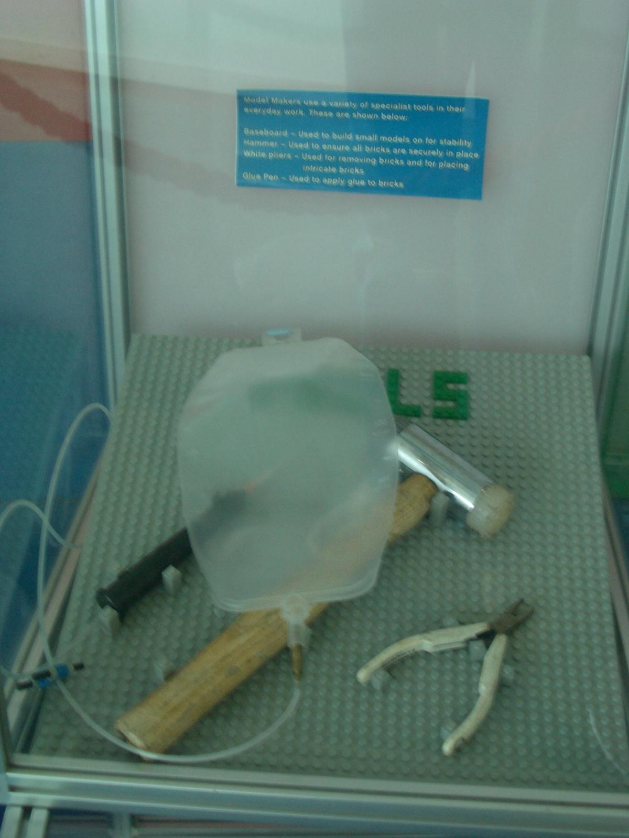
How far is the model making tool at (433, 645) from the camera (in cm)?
69.0
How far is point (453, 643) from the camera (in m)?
0.683
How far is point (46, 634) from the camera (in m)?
0.697
